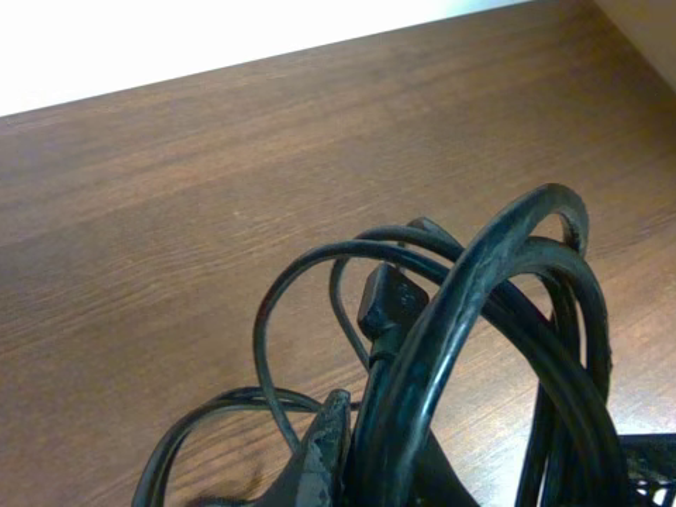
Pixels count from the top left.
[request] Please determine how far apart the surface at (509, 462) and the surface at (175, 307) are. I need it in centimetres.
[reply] 34.7 cm.
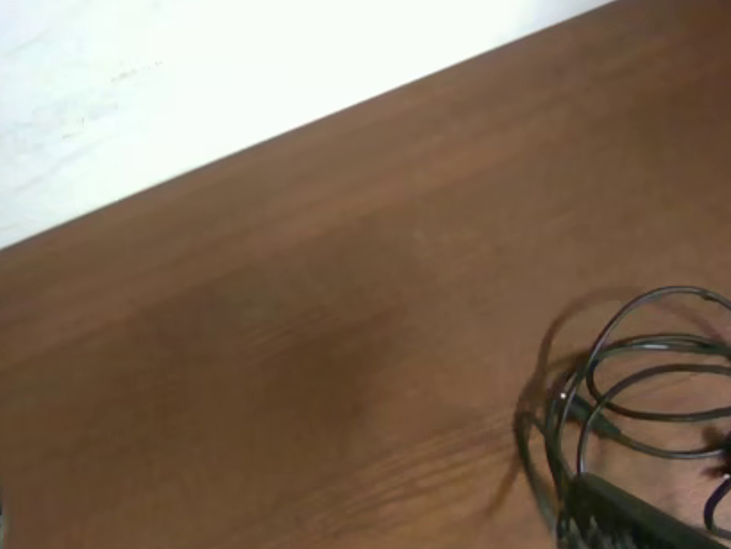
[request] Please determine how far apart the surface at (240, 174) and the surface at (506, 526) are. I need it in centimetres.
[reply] 43.8 cm.
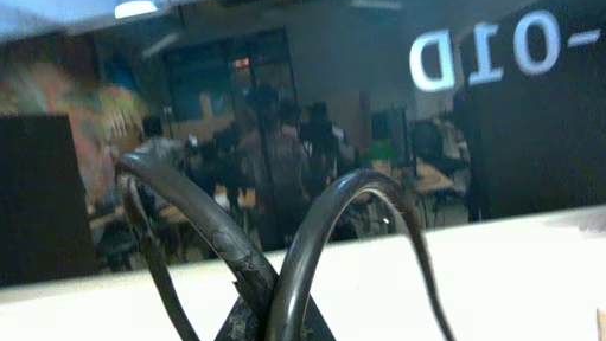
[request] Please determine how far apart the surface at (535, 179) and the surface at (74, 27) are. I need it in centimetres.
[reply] 83.8 cm.
